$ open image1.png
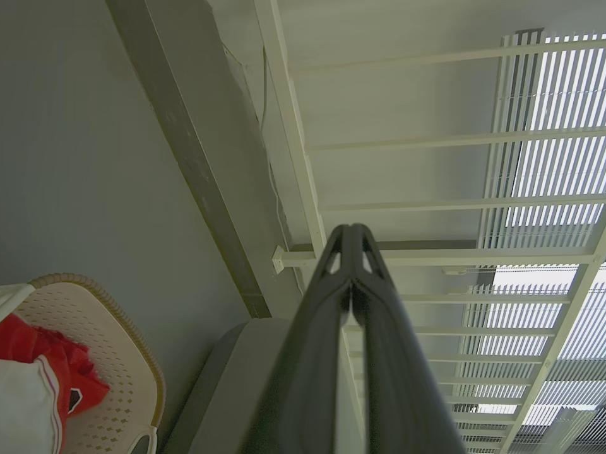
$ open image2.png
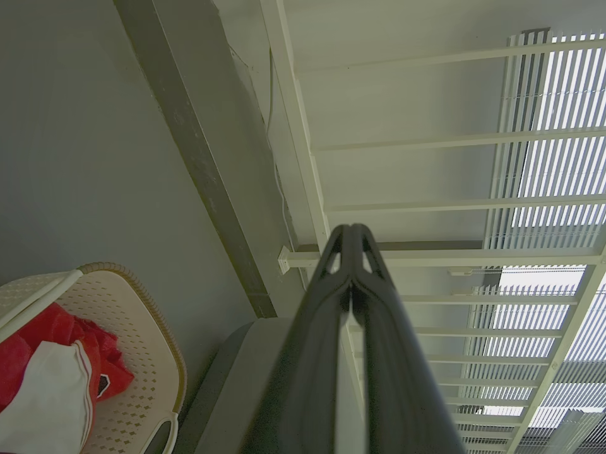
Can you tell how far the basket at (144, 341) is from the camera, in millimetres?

501

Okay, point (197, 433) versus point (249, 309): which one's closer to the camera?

point (197, 433)

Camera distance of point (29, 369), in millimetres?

371

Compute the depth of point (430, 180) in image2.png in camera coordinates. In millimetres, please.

1036

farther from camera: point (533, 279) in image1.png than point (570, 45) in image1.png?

yes

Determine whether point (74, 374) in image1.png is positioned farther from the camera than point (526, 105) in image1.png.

no

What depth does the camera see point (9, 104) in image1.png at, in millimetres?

416

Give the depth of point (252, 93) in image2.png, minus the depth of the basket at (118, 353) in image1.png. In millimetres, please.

442

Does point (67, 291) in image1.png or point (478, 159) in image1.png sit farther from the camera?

point (478, 159) in image1.png

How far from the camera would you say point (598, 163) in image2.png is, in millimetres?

739

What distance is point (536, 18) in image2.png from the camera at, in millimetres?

669

